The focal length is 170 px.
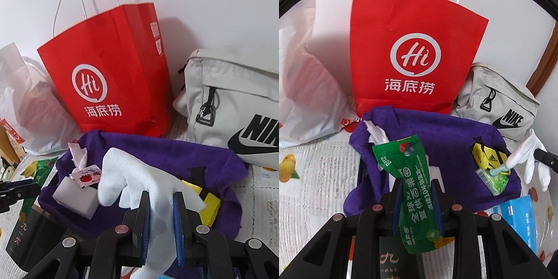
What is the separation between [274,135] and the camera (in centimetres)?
19.5

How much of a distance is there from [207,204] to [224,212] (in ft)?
0.08

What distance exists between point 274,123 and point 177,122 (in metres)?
0.23

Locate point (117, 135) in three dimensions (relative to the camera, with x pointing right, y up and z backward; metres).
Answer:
(-0.048, 0.010, -0.363)

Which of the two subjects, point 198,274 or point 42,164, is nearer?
point 198,274

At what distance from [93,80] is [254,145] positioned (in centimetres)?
29.4

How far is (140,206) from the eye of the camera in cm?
9.4

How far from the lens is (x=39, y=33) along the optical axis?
1.237ft

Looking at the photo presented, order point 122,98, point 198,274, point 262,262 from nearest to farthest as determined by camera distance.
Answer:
point 262,262, point 198,274, point 122,98

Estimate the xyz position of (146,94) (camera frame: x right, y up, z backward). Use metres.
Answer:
(0.011, 0.076, -0.284)

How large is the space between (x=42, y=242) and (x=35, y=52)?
524 millimetres

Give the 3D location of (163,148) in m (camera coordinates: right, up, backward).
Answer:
(0.045, -0.017, -0.317)

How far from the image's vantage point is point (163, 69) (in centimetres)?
32.1

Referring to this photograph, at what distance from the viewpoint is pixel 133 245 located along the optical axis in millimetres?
65

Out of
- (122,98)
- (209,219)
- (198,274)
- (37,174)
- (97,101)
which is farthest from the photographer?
(97,101)

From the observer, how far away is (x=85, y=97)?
33.6cm

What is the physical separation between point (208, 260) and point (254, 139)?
229 millimetres

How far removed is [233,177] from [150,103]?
0.18 metres

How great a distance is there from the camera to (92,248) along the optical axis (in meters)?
0.07

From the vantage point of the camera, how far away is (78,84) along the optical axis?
0.32m

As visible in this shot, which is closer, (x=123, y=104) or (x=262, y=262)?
(x=262, y=262)

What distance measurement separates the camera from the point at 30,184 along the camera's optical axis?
8.04 inches

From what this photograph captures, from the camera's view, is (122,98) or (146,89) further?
(122,98)
